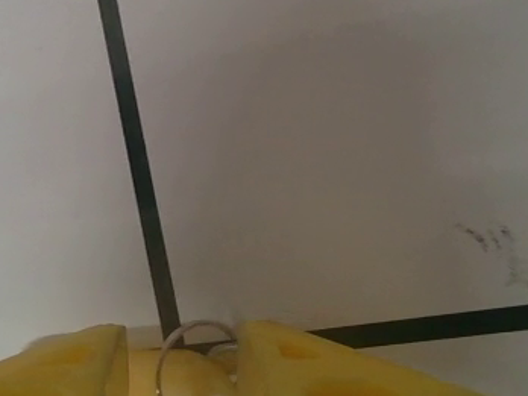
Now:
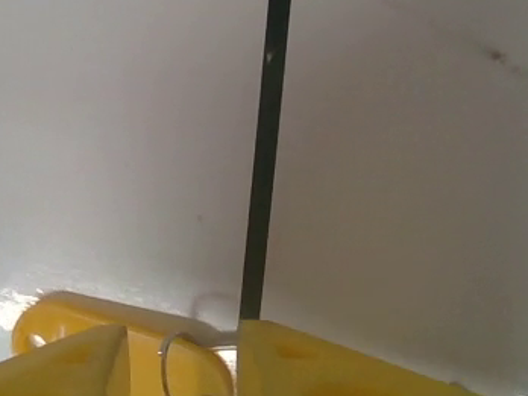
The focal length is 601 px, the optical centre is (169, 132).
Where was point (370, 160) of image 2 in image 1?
out of view
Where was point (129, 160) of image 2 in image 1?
out of view
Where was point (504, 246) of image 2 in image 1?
out of view
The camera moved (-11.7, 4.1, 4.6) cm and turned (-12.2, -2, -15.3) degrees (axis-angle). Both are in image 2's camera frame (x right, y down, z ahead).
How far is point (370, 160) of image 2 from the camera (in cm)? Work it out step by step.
In image 1: out of view, so can't triangulate
Estimated depth ≈ 10.3 cm
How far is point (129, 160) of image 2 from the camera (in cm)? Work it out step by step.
In image 1: out of view, so can't triangulate
Estimated depth ≈ 11.8 cm
